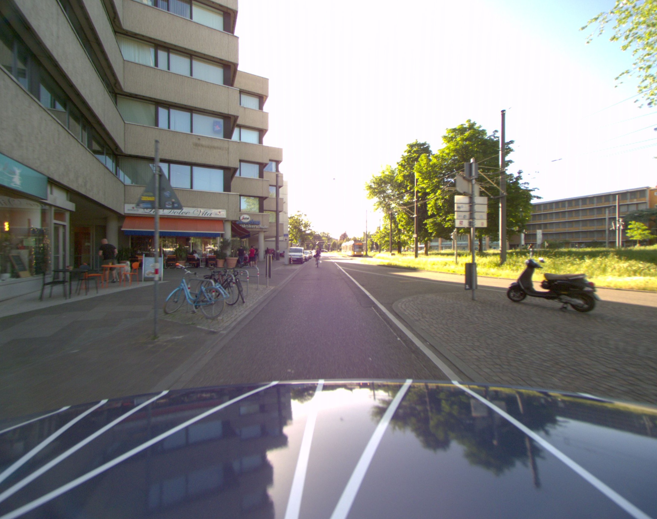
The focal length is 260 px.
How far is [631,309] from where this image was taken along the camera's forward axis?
7.20 m

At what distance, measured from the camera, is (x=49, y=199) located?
820 centimetres

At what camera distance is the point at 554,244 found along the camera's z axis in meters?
71.1

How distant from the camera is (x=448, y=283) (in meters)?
12.6

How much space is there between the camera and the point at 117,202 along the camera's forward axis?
14502 millimetres

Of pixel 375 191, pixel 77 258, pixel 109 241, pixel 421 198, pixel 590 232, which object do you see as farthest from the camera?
pixel 590 232

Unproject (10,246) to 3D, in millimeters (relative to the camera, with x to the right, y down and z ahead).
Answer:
(-9543, -397, 7558)

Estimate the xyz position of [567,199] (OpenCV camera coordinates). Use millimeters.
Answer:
(70736, -17860, 77722)

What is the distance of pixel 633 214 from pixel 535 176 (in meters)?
74.5

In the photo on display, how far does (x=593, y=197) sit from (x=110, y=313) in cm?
10438

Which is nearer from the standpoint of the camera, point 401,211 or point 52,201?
point 52,201

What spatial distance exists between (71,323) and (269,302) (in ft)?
15.4

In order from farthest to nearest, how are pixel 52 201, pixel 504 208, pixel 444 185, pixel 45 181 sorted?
pixel 444 185
pixel 504 208
pixel 52 201
pixel 45 181

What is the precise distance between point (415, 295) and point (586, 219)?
95.9 meters

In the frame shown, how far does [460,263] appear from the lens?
22.6 meters

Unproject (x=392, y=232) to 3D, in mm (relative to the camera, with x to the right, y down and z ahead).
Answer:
(10587, -4512, 42931)

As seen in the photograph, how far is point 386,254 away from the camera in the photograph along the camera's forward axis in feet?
150

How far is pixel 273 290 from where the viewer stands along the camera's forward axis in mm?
10623

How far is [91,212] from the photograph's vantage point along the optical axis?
44.1 ft

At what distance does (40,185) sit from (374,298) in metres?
10.7

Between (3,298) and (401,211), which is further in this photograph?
(401,211)

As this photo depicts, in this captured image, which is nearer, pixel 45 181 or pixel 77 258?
pixel 45 181

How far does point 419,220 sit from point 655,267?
69.5 feet
